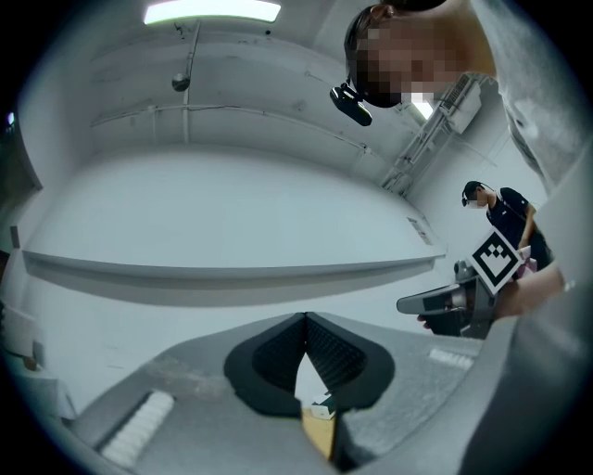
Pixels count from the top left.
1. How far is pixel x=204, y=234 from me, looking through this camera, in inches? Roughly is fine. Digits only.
26
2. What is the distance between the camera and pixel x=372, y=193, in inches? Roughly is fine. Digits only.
75
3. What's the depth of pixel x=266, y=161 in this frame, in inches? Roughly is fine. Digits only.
55
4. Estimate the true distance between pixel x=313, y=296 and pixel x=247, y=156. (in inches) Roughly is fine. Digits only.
61
